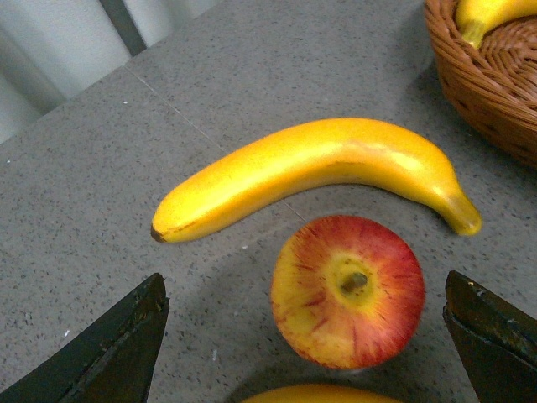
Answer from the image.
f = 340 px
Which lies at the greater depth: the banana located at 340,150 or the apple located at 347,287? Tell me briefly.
The banana is the farther one.
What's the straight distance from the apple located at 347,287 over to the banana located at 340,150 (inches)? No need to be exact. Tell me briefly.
Around 4 inches.
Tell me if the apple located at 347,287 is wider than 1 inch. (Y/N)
Y
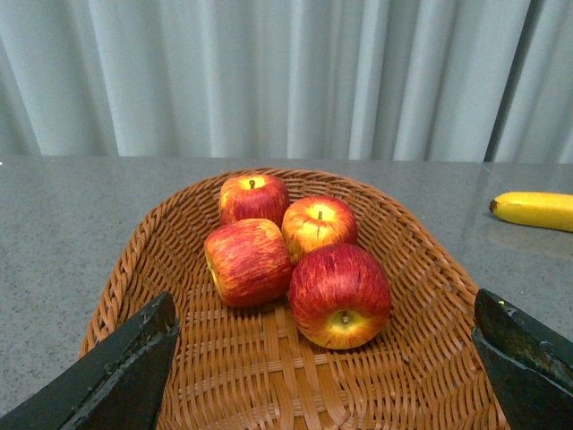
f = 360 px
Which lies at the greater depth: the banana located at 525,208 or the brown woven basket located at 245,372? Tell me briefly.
The banana is the farther one.
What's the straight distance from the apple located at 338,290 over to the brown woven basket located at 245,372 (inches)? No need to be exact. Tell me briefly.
Around 3 inches.
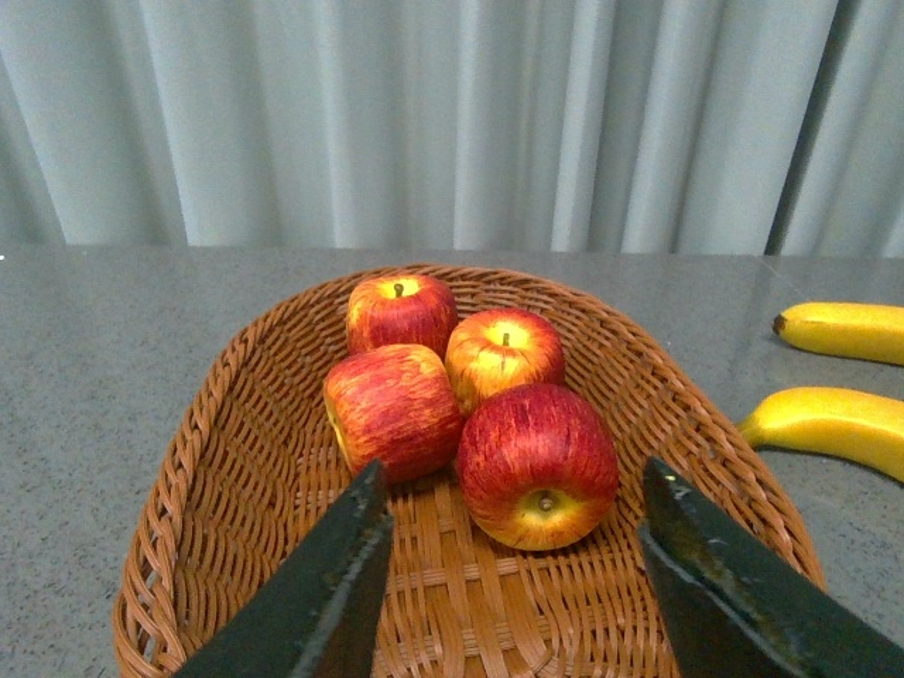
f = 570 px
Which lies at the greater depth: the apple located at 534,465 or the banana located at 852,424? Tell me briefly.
The banana is the farther one.
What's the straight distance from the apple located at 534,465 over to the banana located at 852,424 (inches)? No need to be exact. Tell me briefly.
Around 8 inches.
